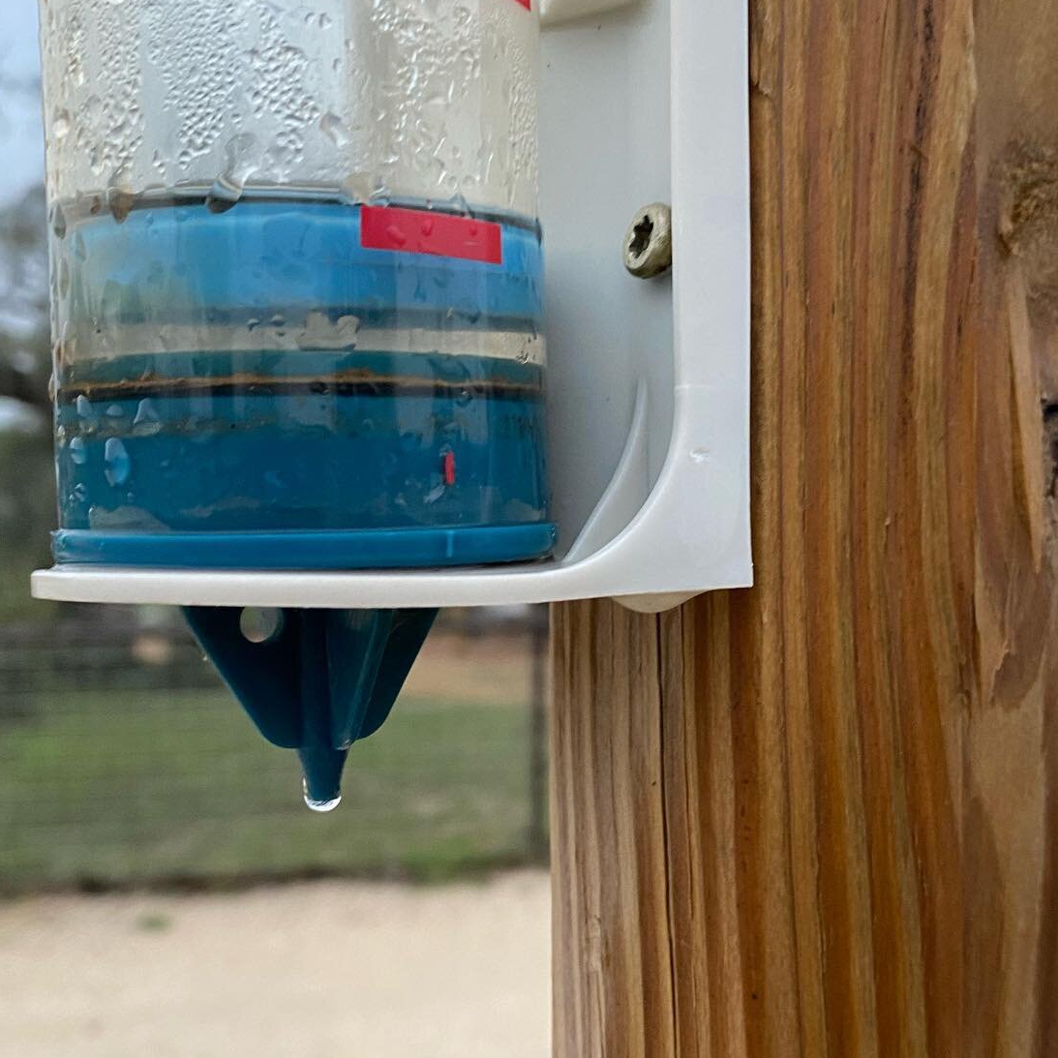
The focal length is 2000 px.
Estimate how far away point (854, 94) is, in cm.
25.7
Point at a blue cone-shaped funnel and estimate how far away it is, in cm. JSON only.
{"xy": [315, 679], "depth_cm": 27.2}
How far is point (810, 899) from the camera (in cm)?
26.2
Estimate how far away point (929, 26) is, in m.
0.257
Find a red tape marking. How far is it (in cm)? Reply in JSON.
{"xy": [430, 232], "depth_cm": 26.3}
